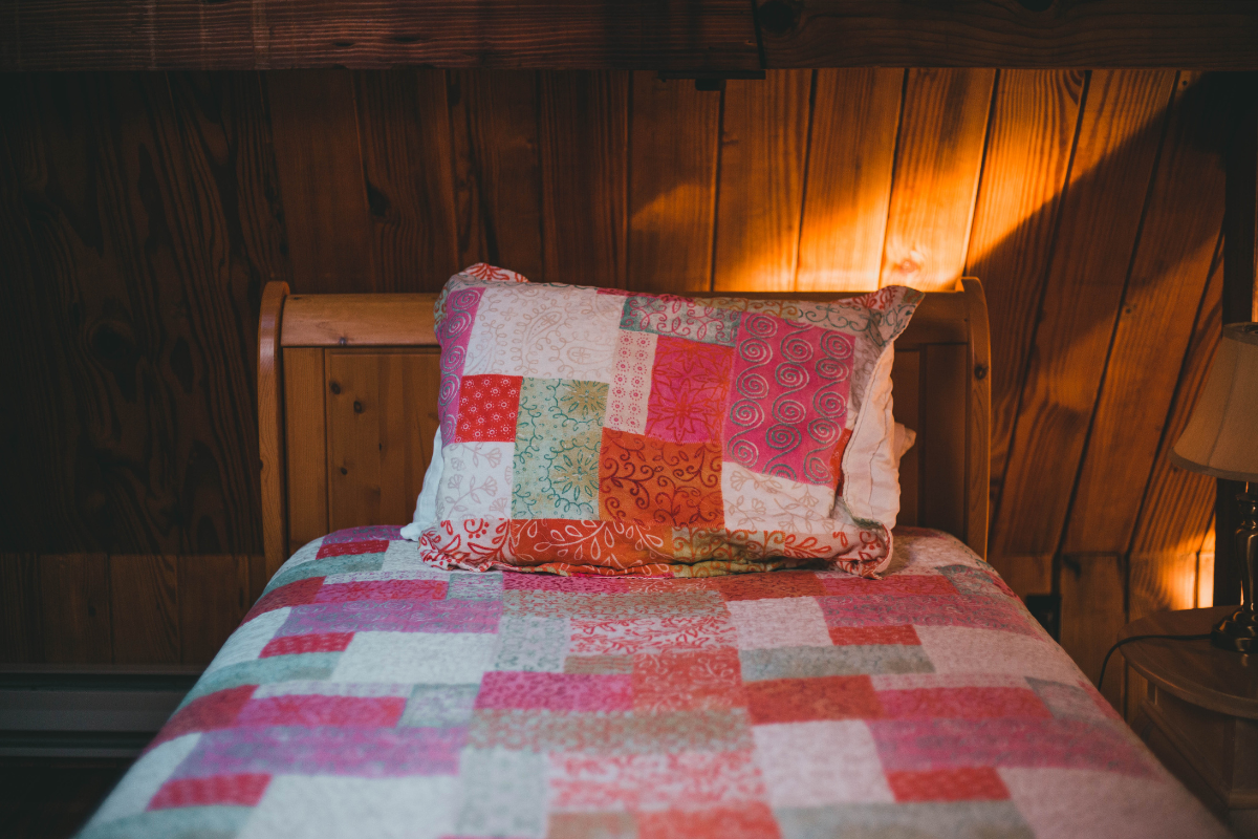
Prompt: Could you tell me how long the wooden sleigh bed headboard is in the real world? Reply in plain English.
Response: around 114 cm

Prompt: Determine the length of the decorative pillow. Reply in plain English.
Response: I'd say 60 cm.

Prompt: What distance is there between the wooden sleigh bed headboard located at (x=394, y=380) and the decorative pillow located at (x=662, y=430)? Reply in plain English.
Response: My estimate is 48 cm.

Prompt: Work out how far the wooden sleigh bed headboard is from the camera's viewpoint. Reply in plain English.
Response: Roughly 171 cm.

